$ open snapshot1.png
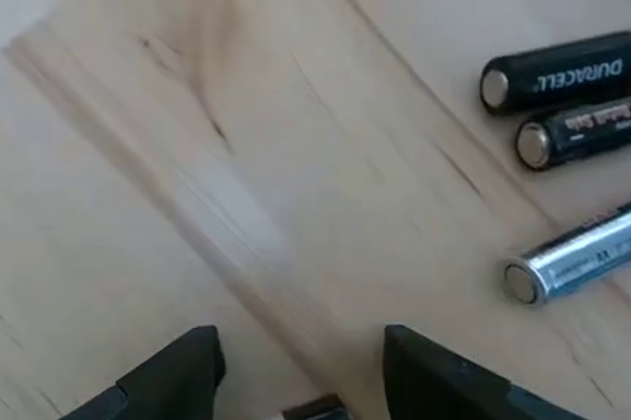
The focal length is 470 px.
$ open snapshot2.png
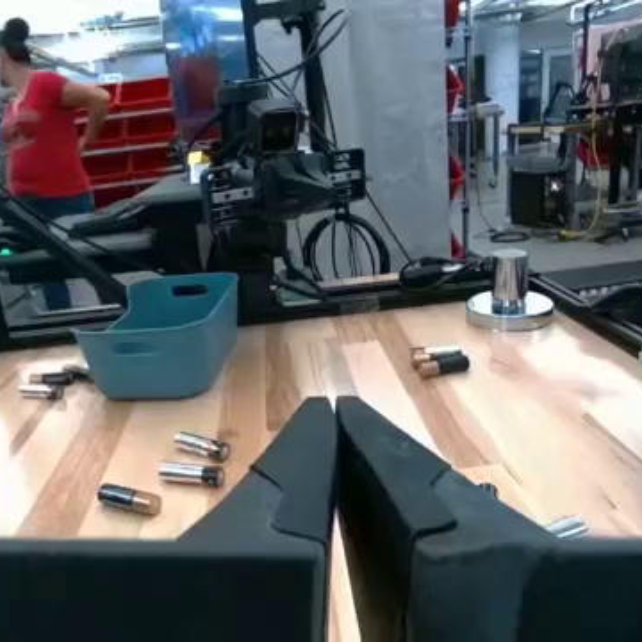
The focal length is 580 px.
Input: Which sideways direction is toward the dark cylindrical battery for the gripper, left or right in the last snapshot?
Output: Left.
